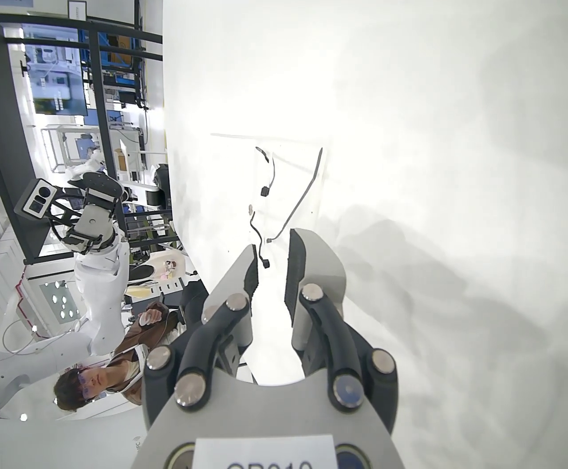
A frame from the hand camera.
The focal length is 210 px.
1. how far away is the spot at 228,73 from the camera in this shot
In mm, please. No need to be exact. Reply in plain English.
Looks like 220 millimeters.
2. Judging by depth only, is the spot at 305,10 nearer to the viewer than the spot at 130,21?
Yes.
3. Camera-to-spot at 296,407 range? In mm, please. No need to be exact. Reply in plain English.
Approximately 55 millimeters.
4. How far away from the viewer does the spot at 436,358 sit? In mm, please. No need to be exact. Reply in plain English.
Roughly 99 millimeters.
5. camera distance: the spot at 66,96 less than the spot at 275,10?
No.
